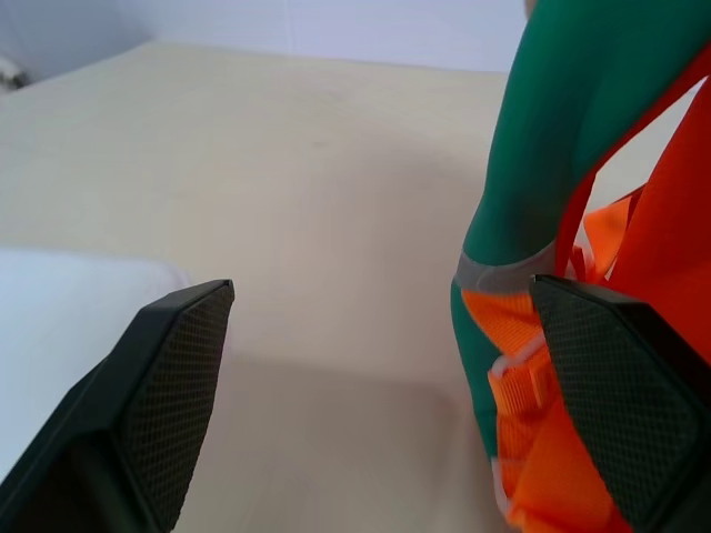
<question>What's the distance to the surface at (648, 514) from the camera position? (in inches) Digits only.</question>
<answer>2.5</answer>
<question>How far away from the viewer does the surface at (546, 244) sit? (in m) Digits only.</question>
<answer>0.117</answer>
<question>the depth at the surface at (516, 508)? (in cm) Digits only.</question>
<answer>12.3</answer>
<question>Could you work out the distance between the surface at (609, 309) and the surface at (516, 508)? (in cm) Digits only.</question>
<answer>7.9</answer>
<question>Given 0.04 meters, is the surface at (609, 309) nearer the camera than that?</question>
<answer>No</answer>
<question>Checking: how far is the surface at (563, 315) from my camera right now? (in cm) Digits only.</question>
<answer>8.9</answer>
